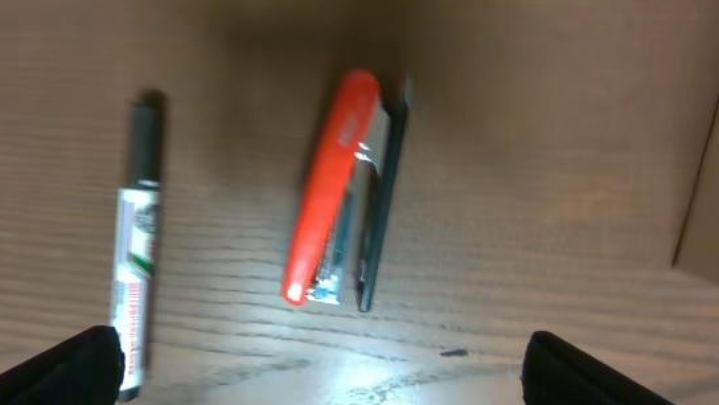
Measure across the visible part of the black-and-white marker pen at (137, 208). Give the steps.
Physical size ≈ 13.6 cm
Opposite edges: (124, 400), (145, 101)
Apparent size = √((145 - 124)² + (400 - 101)²) = 300 px
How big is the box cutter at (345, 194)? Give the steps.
Physical size ≈ 9.9 cm
Opposite edges: (325, 302), (369, 73)
Apparent size = √((369 - 325)² + (302 - 73)²) = 233 px
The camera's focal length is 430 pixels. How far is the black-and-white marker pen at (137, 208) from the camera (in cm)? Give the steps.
Depth = focal length × physical size / apparent size = 430 × 13.6 / 300 = 19.5 cm
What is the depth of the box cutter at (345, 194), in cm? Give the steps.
Depth = focal length × physical size / apparent size = 430 × 9.9 / 233 = 18.3 cm
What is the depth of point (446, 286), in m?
0.204
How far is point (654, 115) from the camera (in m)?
0.194
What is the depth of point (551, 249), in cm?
20.1
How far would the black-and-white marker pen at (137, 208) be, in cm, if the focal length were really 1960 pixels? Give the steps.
Depth = focal length × physical size / apparent size = 1960 × 13.6 / 300 = 88.9 cm
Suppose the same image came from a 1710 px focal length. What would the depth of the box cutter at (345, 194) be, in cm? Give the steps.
Depth = focal length × physical size / apparent size = 1710 × 9.9 / 233 = 72.7 cm
